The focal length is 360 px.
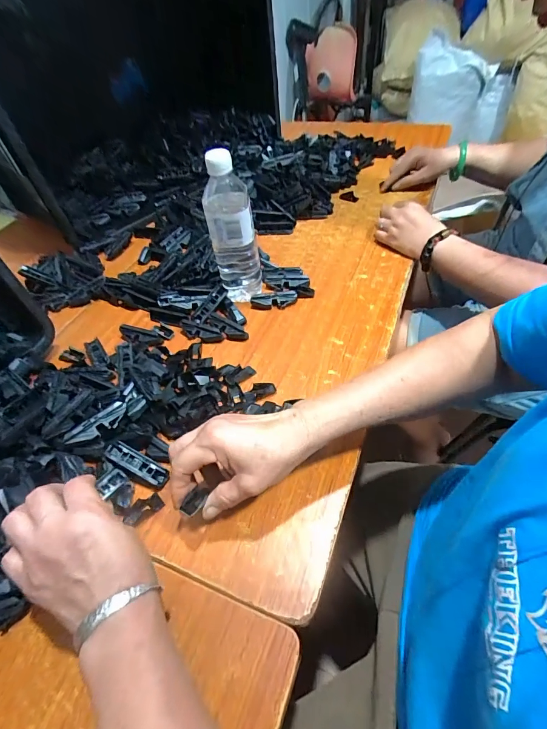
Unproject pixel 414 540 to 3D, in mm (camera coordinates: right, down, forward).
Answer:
(167, 207, 413)

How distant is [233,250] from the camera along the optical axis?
20.68 inches

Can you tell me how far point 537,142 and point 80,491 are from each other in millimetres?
1019

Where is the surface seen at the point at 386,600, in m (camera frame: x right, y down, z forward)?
(0.128, 0.265, 0.393)

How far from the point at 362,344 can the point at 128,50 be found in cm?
103.8

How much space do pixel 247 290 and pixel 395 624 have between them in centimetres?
49.0

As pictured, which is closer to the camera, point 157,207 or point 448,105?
point 157,207

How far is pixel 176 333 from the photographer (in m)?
0.556

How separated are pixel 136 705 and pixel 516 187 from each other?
81.1 centimetres

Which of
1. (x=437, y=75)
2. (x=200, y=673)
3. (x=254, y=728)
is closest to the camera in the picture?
(x=254, y=728)

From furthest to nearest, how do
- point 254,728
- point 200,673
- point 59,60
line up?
point 59,60 → point 200,673 → point 254,728

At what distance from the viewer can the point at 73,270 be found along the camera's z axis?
0.668m

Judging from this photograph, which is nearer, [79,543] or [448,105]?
[79,543]

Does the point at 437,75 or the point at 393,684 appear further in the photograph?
the point at 437,75

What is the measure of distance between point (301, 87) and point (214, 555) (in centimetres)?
282.3

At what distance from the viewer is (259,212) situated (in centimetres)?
72.0

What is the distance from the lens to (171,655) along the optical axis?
0.236 metres

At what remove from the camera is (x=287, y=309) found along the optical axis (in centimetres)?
56.3

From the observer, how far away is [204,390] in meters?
0.456

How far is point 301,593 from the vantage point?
1.028 ft

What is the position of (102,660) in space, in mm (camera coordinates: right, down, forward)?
(-111, 191, 227)

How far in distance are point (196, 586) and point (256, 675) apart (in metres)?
0.086

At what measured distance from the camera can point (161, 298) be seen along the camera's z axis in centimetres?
57.6
